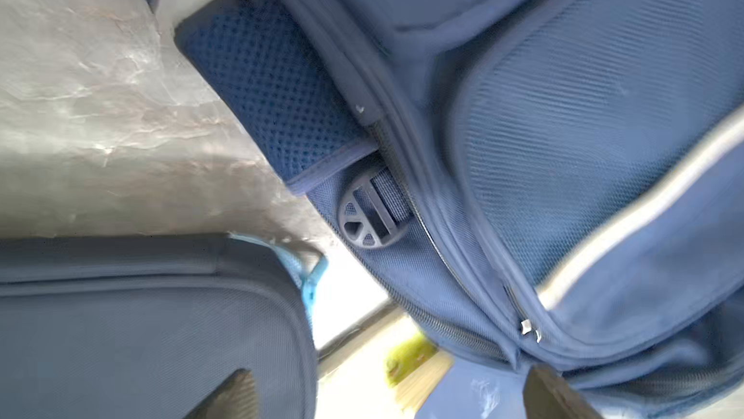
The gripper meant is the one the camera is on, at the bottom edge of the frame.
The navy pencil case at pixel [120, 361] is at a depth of 0.12 m.
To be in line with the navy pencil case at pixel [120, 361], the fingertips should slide 0.10 m to the left.
